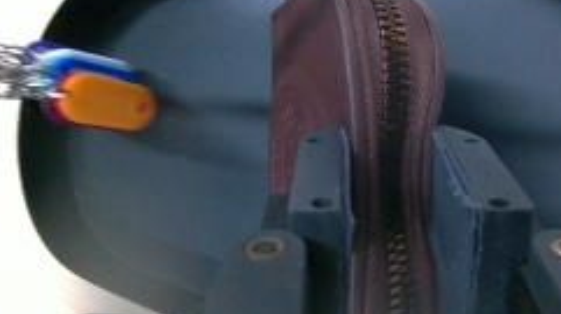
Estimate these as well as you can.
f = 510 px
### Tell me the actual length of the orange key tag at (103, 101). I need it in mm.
~45 mm

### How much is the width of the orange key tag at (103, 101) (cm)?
~2.2 cm

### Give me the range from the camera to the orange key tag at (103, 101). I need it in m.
~0.227 m

